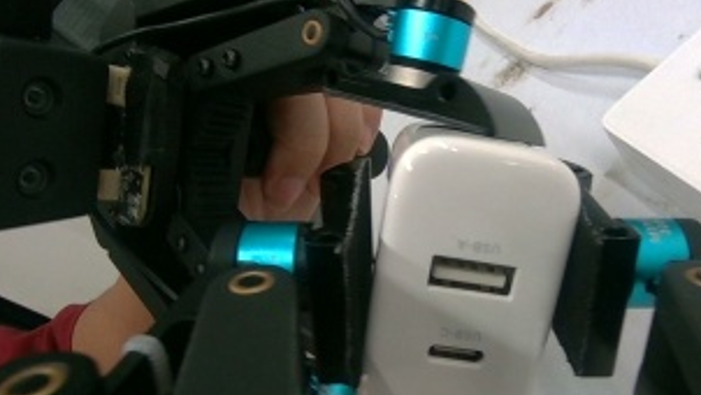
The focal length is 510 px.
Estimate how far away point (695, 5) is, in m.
0.268
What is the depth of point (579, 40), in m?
0.322
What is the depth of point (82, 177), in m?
0.136
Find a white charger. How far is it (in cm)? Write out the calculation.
Position in the image: (483, 198)
Edge pixels: (374, 272), (552, 305)
Apparent size = √((552 − 374)² + (305 − 272)²) = 181 px
Actual size ≈ 3.3 cm
Distance = focal length × actual size ÷ apparent size = 510 × 3.3 ÷ 181 = 9.3 cm
